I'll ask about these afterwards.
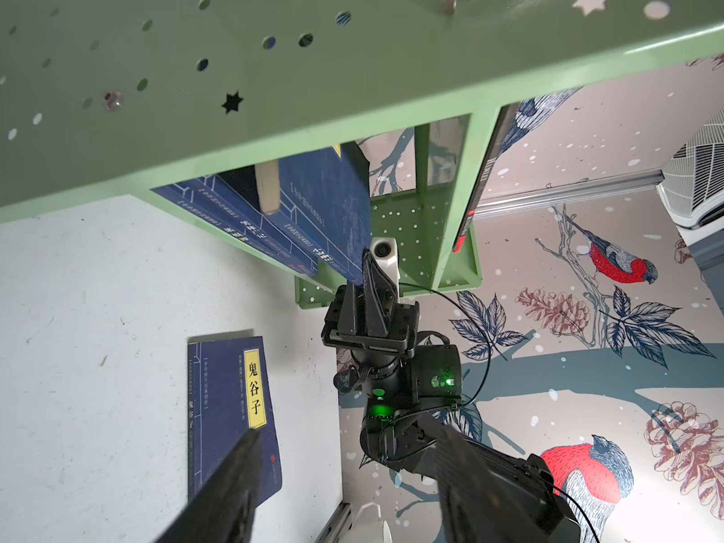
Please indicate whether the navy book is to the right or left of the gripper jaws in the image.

left

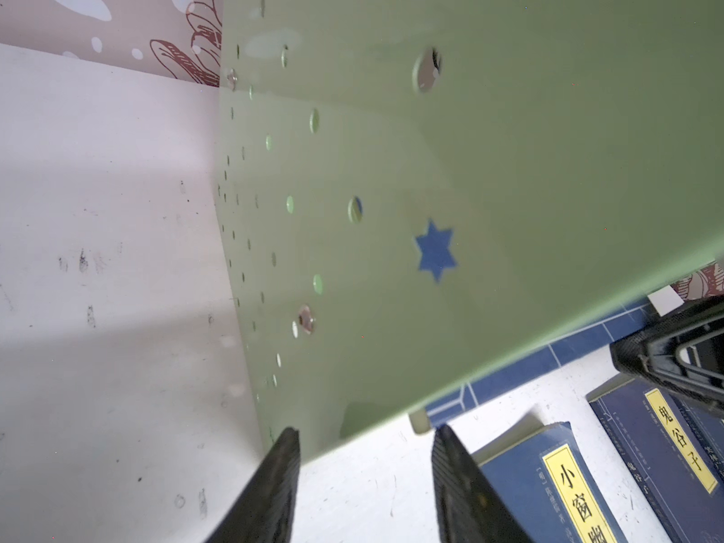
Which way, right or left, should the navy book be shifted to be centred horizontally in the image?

left

